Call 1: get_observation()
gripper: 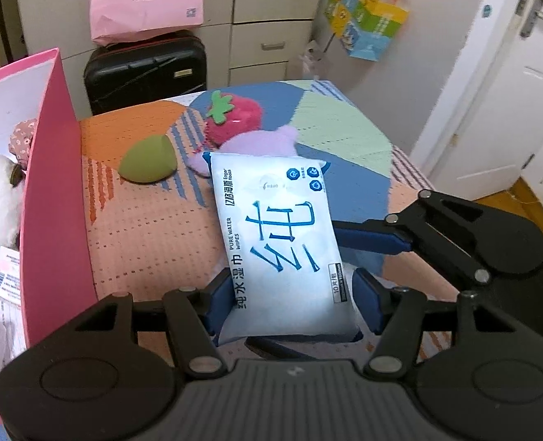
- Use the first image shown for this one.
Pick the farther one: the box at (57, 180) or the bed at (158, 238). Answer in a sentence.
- From the camera's viewpoint, the farther of the box at (57, 180) and the bed at (158, 238) is the bed.
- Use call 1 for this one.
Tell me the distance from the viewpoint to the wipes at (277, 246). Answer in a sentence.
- Looking through the camera, the wipes at (277, 246) are about 15.9 centimeters away.
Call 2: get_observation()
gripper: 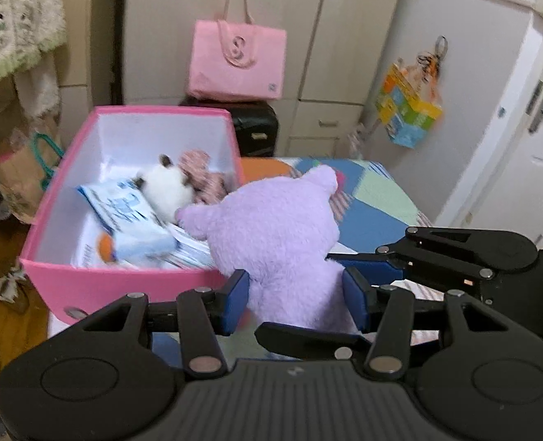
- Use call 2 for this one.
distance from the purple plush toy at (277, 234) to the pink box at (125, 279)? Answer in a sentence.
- The distance separating the purple plush toy at (277, 234) and the pink box at (125, 279) is roughly 13.1 centimeters.
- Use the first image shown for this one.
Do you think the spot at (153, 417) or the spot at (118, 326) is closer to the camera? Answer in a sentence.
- Out of the spot at (153, 417) and the spot at (118, 326), closest to the camera is the spot at (153, 417).
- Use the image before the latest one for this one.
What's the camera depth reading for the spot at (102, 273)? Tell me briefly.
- The depth at the spot at (102, 273) is 21.2 centimeters.
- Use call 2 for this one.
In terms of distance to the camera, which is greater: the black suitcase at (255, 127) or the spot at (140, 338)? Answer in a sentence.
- For the black suitcase at (255, 127) versus the spot at (140, 338), the deeper object is the black suitcase at (255, 127).
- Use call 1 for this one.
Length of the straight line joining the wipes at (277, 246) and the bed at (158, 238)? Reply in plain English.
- Straight-line distance, the wipes at (277, 246) to the bed at (158, 238): 12.3 centimeters.
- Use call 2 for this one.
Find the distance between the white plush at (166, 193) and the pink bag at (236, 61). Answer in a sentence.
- The direct distance between the white plush at (166, 193) and the pink bag at (236, 61) works out to 74.2 centimeters.
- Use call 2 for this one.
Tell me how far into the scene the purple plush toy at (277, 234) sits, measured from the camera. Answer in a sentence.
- From the lens, the purple plush toy at (277, 234) is about 16.2 centimeters away.
